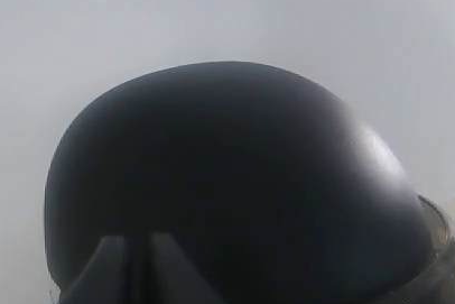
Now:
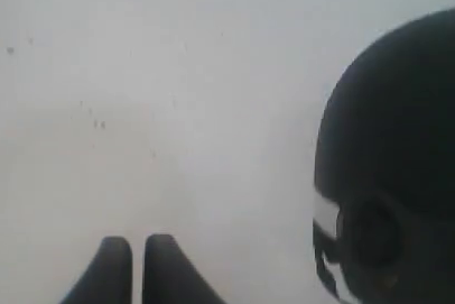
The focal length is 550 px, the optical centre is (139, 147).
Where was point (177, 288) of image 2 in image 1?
on the gripper
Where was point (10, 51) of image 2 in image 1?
out of view
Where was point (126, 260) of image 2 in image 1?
on the gripper
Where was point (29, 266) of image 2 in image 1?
out of view
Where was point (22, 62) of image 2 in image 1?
out of view
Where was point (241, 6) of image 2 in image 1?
out of view
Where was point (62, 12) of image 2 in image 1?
out of view
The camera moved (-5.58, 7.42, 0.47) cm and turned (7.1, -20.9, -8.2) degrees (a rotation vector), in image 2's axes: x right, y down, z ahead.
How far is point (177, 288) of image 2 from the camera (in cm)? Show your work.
Same point in image 1: it moves with the camera, so can't triangulate
Estimated depth ~ 9.1 cm
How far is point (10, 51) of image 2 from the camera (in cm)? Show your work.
Same point in image 1: out of view, so can't triangulate
Estimated depth ~ 61.1 cm
